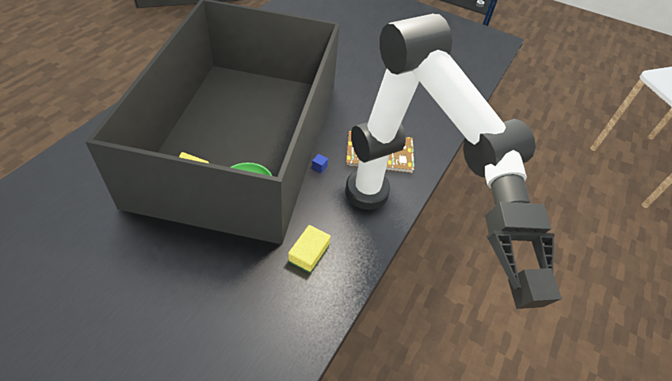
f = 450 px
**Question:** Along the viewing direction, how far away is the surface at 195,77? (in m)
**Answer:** 1.32 metres

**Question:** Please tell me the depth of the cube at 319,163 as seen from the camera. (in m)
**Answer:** 1.17 metres

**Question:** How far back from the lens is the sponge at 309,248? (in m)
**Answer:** 0.99 metres

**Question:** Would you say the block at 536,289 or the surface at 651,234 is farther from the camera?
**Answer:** The surface at 651,234

